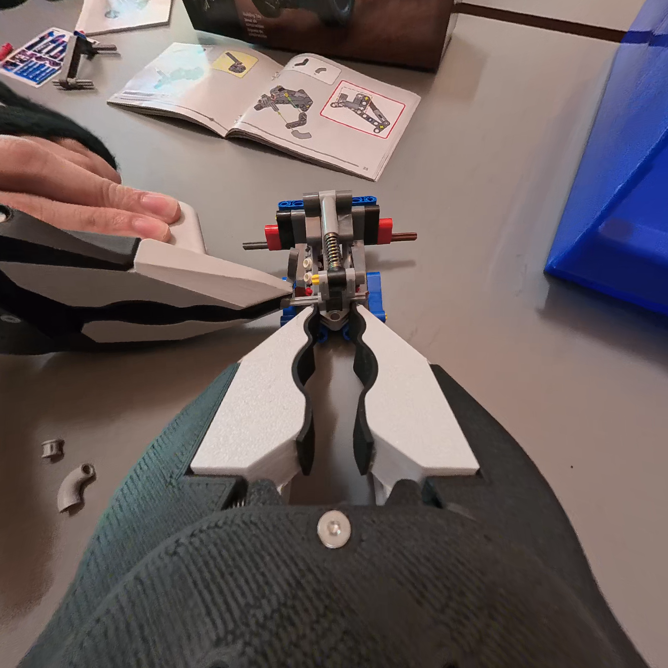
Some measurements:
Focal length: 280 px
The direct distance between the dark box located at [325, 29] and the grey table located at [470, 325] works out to 0.29 metres.
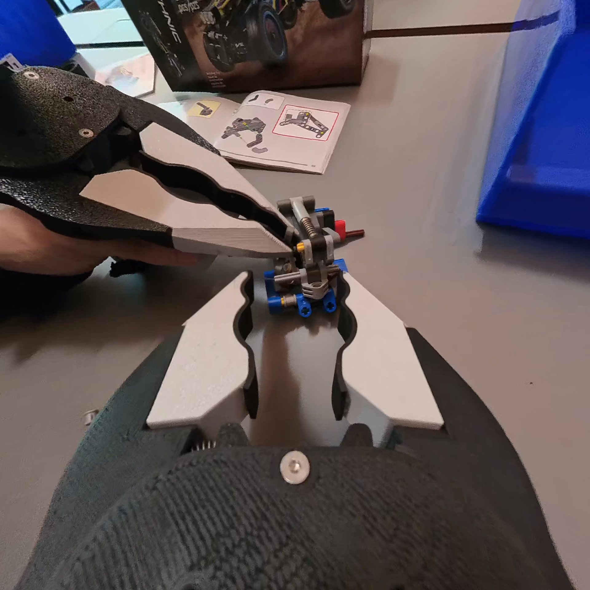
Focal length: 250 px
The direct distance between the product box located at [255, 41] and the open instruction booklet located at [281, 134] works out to 0.11 metres.
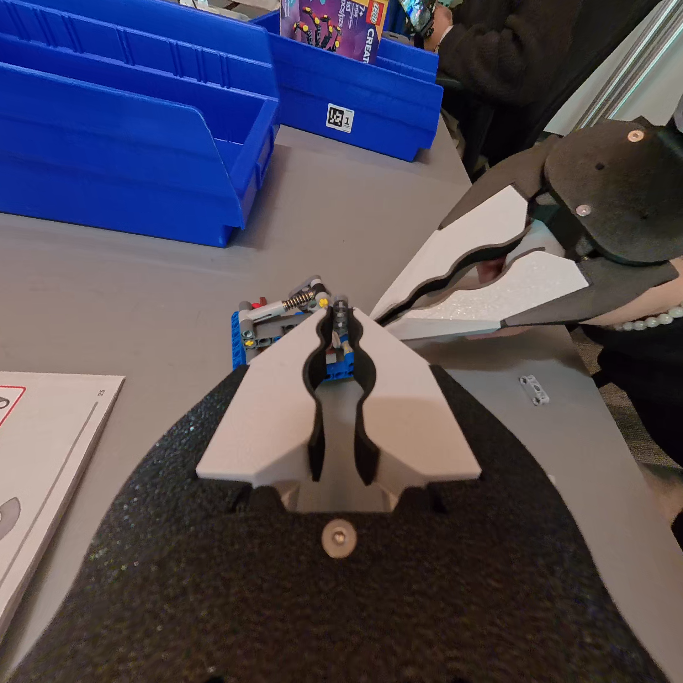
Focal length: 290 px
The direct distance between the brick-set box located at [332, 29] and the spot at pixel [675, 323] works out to 0.52 metres.
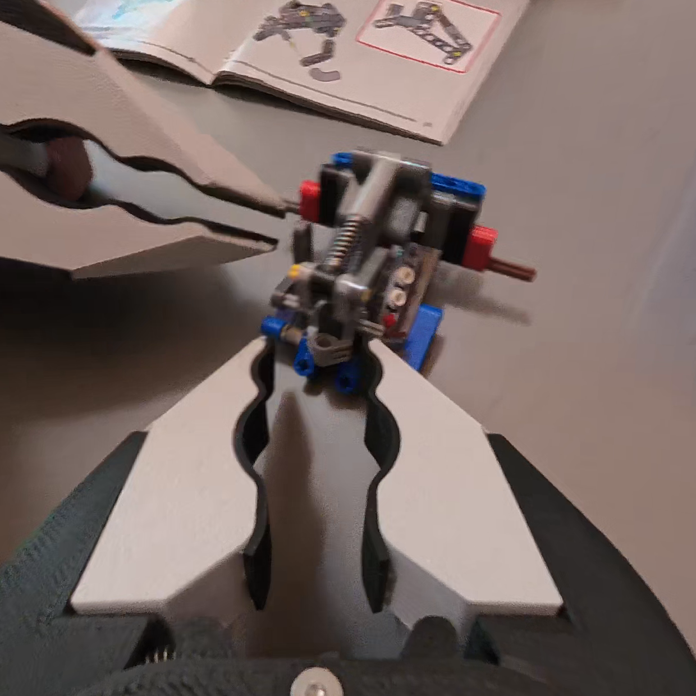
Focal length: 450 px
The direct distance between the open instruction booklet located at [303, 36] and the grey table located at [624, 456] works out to 0.24 metres.
